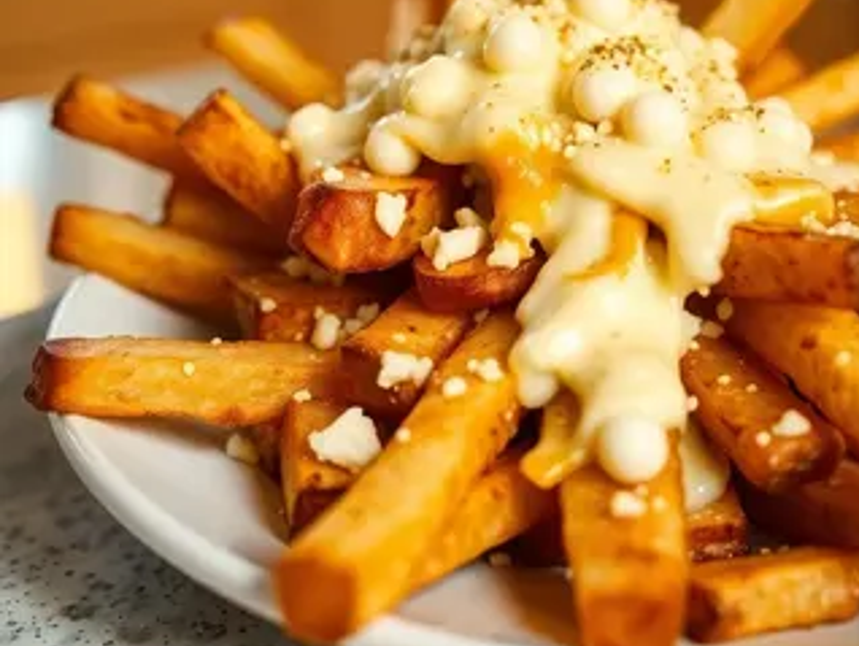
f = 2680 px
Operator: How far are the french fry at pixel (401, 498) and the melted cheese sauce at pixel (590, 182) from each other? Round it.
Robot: about 8 cm
